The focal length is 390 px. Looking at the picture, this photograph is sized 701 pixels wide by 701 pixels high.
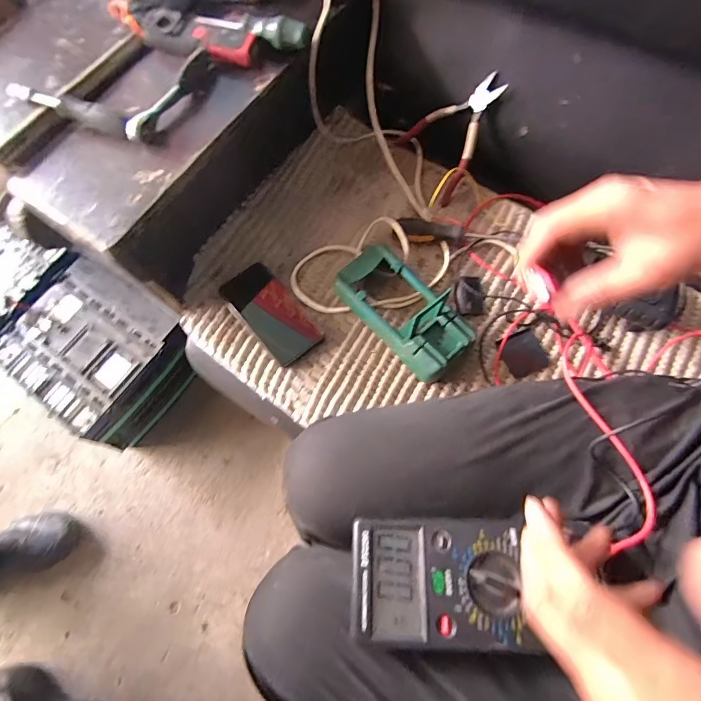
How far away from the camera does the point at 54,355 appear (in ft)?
2.58

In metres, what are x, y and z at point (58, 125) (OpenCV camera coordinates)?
(-0.361, -0.279, 0.483)

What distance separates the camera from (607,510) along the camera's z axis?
31.4 cm

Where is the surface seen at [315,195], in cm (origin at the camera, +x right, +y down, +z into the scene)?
(-5.7, -25.8, 64.3)

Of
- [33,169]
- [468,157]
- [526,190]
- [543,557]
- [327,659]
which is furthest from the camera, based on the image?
[526,190]

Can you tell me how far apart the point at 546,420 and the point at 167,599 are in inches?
31.99

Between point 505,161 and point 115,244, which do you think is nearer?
point 115,244

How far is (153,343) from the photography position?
2.543 feet

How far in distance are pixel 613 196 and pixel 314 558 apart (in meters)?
0.38

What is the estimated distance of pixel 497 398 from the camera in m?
0.37

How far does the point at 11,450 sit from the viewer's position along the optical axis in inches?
35.97

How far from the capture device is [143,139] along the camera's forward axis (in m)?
0.47

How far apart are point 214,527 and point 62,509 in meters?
0.34

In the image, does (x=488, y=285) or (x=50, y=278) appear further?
(x=50, y=278)

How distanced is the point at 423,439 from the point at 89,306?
788mm

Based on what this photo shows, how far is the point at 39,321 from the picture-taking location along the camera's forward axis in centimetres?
80.7

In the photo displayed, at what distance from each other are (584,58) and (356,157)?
1.101 feet

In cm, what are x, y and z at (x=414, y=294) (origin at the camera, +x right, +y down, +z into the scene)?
(9.5, -8.2, 56.8)

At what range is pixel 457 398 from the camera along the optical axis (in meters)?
0.38

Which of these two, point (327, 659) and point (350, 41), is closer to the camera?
point (327, 659)

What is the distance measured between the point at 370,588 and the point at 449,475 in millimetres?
108

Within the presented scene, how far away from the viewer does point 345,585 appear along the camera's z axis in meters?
0.33

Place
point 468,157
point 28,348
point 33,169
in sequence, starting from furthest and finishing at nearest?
point 28,348 > point 468,157 > point 33,169
